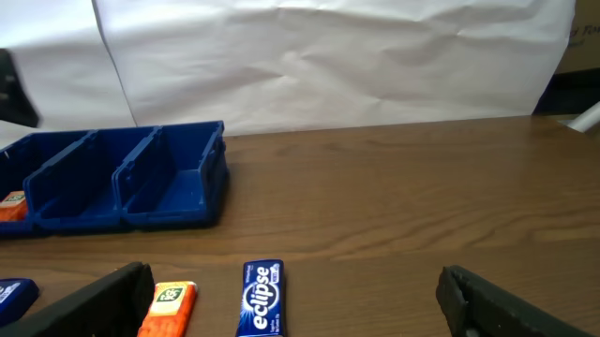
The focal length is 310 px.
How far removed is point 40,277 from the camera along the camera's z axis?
12.72 inches

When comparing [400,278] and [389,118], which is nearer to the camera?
[400,278]

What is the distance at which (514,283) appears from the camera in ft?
0.942

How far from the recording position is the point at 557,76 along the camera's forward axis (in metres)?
0.619

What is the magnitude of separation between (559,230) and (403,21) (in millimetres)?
386

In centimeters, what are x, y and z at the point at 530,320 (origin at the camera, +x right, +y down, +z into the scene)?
(4.9, 3.1, 6.4)

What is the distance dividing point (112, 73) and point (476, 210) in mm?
611

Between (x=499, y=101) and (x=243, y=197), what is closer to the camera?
(x=243, y=197)

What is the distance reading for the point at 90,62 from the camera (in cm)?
52.2

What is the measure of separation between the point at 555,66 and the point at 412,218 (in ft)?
1.586

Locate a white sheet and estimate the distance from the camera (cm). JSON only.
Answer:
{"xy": [327, 56], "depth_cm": 54.4}

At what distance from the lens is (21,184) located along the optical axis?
1.412 ft

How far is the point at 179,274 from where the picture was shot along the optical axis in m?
0.317

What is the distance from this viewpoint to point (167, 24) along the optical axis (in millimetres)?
498

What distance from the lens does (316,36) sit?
0.524 m

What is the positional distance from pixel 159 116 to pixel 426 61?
508 millimetres

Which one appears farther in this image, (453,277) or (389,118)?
(389,118)

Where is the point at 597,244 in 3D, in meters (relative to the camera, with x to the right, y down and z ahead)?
(0.317, 0.078, 0.323)
